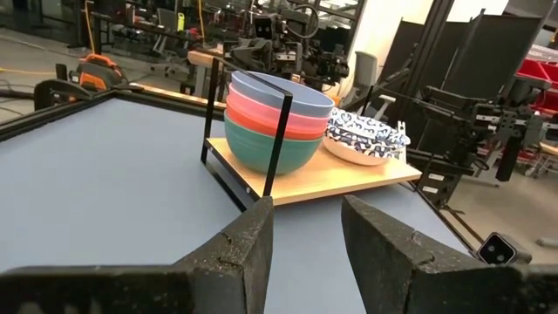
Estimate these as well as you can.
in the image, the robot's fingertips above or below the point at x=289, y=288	Above
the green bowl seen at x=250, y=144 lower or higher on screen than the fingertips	Higher
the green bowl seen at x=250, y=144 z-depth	364 millimeters
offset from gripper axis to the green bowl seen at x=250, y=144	Left: 51 millimeters and down: 50 millimeters
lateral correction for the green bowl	Left: 51 millimeters
